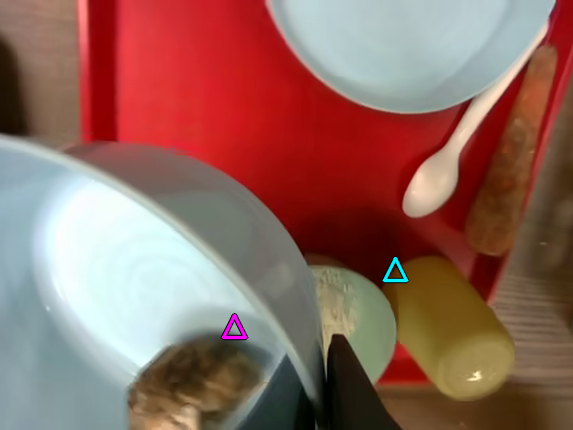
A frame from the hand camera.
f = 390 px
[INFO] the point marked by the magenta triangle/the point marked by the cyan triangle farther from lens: The point marked by the cyan triangle.
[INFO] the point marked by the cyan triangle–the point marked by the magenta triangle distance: 204 millimeters.
